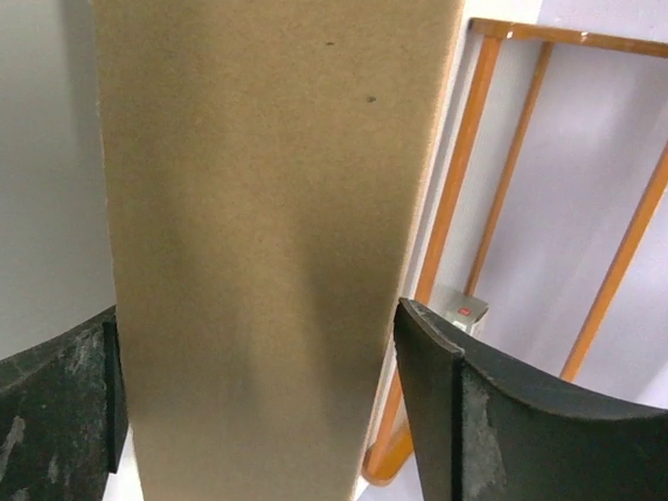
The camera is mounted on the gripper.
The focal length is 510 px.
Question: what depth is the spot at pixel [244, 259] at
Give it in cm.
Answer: 10.1 cm

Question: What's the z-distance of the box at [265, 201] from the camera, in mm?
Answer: 95 mm

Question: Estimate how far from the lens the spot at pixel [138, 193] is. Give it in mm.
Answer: 94 mm

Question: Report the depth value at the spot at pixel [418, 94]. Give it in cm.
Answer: 8.6 cm

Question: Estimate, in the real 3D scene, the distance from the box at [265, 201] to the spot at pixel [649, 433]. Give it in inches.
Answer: 2.7 in

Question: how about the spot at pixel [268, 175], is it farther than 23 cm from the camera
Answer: no

